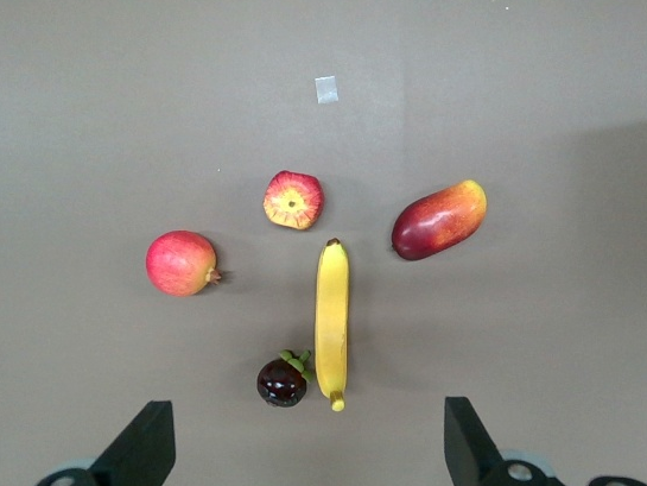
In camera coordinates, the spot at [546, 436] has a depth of 59 centimeters.
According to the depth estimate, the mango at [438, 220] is 50 centimeters from the camera.
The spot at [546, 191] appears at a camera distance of 54 centimeters.
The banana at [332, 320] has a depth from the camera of 54 centimeters.
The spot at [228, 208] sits 57 centimeters from the camera.
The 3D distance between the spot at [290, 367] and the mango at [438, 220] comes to 25 centimeters.
